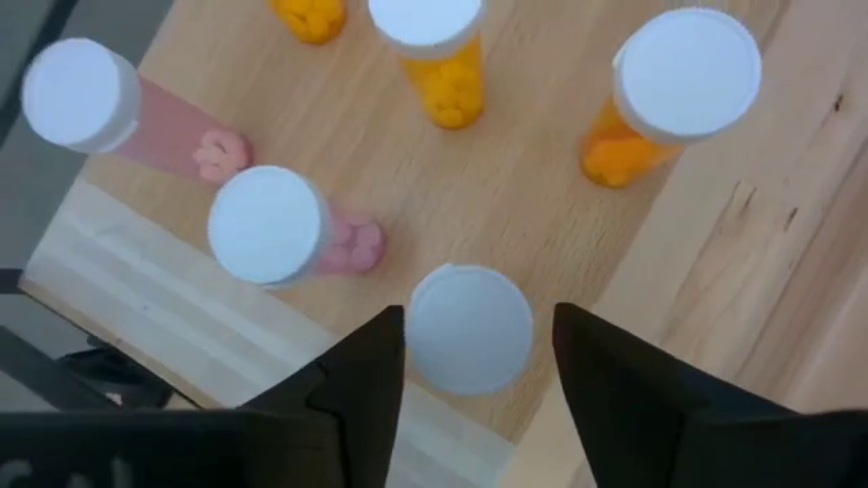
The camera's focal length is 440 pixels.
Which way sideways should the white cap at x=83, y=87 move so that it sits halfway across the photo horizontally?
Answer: right
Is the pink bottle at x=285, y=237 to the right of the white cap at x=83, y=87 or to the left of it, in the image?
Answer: right
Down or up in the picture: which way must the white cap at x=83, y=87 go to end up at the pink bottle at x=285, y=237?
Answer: down
